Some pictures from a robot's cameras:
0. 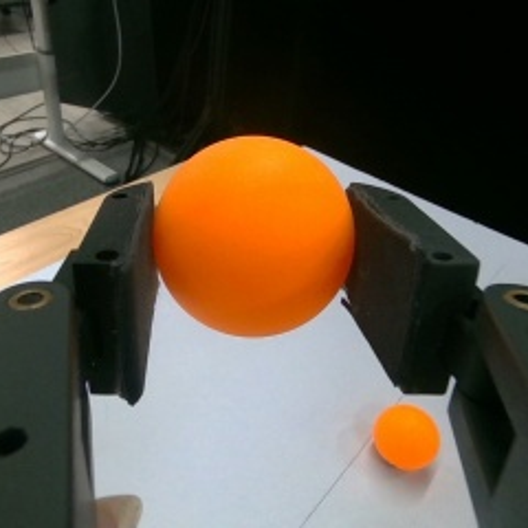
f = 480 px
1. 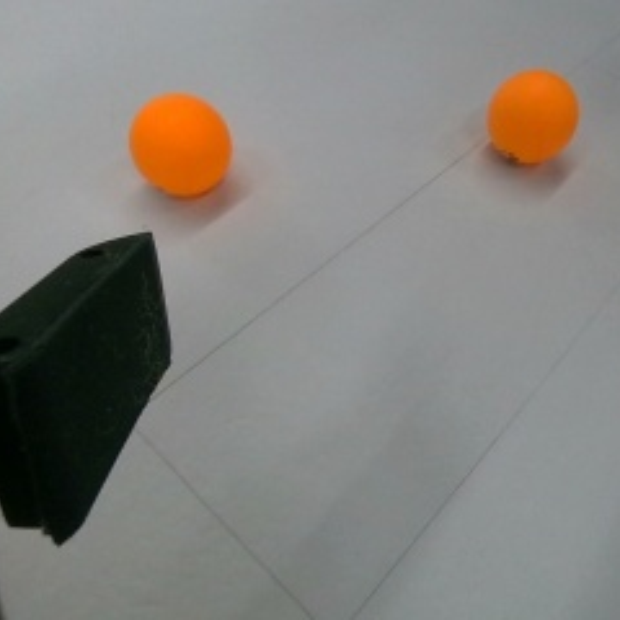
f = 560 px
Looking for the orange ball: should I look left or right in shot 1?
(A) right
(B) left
B
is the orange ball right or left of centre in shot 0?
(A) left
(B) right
B
